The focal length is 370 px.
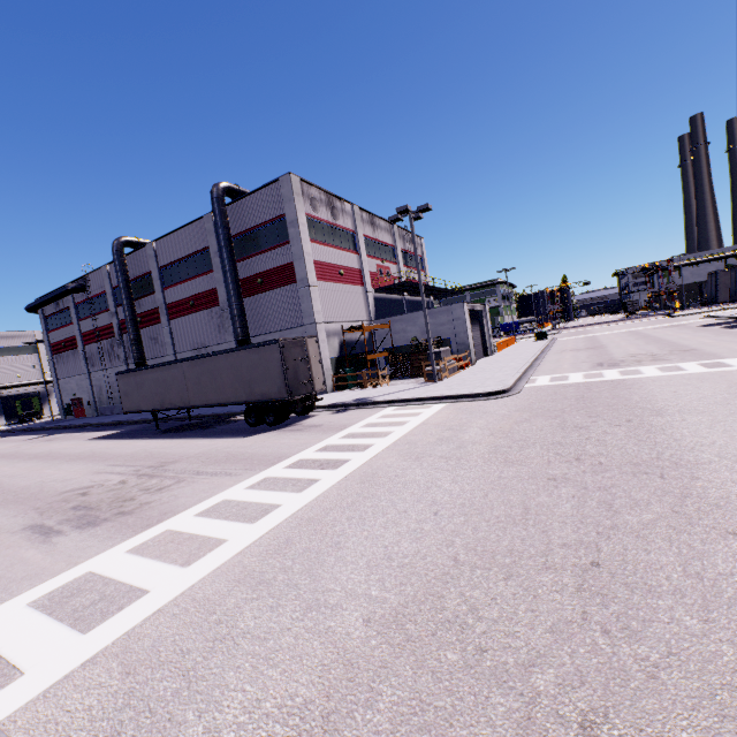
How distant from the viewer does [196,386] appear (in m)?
20.1

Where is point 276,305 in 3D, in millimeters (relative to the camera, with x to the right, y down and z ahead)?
(-6630, -4545, 26688)

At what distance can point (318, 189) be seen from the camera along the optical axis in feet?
90.1

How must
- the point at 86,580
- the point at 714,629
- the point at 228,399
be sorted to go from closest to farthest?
the point at 714,629, the point at 86,580, the point at 228,399

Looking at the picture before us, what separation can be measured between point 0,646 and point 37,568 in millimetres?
2430

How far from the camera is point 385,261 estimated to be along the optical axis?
117 ft

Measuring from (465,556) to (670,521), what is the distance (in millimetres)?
2827

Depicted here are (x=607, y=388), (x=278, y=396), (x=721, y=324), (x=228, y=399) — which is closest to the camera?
(x=607, y=388)

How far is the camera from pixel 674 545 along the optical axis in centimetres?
450

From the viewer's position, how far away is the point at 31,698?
3777 millimetres

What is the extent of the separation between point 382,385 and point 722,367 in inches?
689

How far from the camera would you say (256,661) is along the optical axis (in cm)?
378

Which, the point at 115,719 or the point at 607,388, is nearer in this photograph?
the point at 115,719

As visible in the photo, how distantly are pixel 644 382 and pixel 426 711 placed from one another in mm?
14699

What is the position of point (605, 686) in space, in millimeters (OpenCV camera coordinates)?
(1895, 2550, 2951)

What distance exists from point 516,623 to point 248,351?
16011mm

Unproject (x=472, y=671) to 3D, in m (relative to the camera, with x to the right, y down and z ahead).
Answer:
(0.92, 2.69, 3.27)

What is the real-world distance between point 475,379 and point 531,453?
12.1m

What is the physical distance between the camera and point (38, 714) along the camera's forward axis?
3570 mm

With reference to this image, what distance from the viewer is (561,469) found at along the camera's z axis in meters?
7.25

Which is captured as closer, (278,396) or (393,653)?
(393,653)

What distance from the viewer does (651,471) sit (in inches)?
257

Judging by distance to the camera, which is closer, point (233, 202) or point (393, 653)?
point (393, 653)
